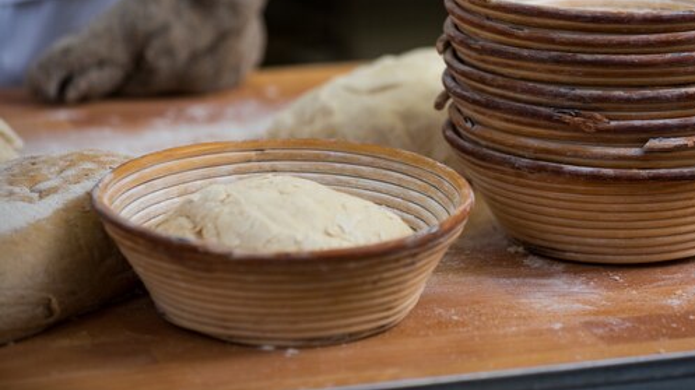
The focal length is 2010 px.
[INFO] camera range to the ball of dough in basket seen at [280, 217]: 3.9 feet
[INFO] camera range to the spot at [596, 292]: 4.1 feet
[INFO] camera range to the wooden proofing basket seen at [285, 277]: 3.7 feet
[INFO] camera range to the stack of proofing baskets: 4.0 feet
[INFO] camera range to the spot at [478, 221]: 4.5 feet
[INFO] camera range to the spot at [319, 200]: 3.9 feet
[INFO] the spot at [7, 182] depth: 4.1 feet
